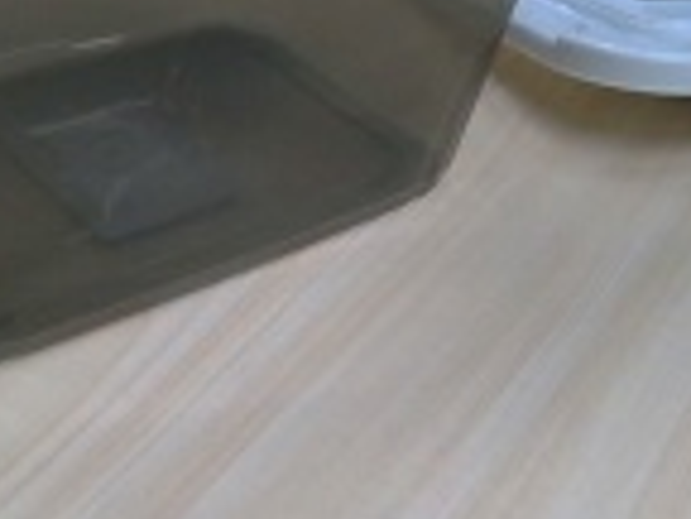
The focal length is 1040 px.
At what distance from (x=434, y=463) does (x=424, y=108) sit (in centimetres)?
10.7

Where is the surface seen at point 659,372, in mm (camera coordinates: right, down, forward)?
(84, 31, 287)

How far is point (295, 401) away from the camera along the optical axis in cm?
25.5

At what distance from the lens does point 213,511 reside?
0.736 ft

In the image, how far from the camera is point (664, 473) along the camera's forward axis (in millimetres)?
257

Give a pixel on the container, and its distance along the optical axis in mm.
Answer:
(131,74), 223 mm

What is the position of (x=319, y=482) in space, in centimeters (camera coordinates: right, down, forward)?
(-0.6, 5.1, 23.6)

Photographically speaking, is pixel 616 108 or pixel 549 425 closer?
pixel 549 425

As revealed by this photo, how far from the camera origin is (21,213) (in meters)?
0.227

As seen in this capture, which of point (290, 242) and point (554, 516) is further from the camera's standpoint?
point (290, 242)

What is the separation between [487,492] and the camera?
9.53 inches

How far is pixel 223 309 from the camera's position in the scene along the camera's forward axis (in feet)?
0.911

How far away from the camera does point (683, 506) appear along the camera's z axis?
24.9cm

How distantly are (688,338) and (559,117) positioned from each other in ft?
0.389

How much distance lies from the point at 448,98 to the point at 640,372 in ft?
0.308

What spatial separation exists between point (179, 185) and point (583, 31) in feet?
0.593

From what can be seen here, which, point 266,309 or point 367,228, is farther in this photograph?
point 367,228

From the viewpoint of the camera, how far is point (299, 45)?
251mm
